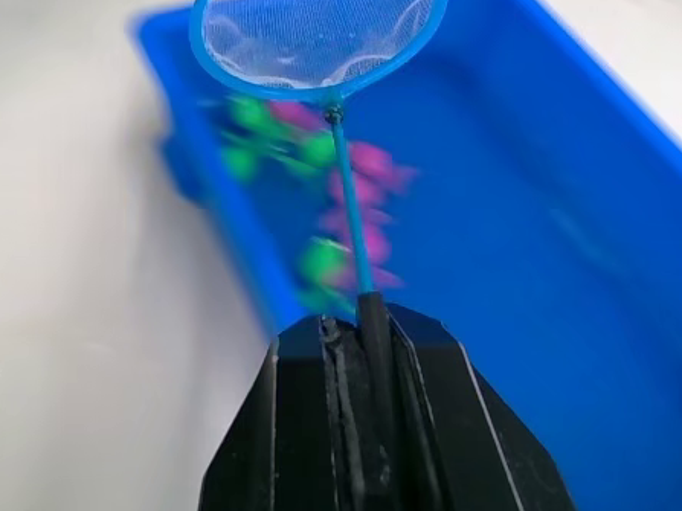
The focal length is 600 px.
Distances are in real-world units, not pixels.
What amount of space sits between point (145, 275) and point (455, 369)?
24.7 centimetres

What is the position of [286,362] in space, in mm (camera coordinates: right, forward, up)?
(-7, 72, -13)

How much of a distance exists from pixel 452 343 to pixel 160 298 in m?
0.234

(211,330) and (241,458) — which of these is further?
(211,330)

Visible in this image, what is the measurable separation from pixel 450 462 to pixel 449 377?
0.012 m

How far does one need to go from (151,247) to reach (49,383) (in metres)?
0.081

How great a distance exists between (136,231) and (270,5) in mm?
162

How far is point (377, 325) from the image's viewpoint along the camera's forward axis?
0.081m

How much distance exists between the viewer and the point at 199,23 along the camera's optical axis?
0.596 feet

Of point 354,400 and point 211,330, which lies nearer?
point 354,400

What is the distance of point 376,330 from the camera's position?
0.080 metres

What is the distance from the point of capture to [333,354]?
0.076 meters

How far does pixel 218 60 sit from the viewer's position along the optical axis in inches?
6.95

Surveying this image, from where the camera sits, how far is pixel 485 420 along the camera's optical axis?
0.213 feet

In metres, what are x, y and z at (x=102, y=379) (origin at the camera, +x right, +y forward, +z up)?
(-0.108, 0.264, -0.056)

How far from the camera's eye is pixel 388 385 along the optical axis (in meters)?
0.072

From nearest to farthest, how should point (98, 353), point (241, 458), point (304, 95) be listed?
point (241, 458) → point (304, 95) → point (98, 353)

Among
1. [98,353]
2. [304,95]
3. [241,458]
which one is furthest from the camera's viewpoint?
[98,353]

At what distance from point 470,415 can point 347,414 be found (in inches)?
0.54

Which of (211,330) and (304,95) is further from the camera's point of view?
(211,330)

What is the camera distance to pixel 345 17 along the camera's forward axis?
177 mm

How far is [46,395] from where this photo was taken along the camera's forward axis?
0.257 meters

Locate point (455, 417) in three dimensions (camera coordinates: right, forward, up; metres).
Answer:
(0.012, 0.064, -0.017)
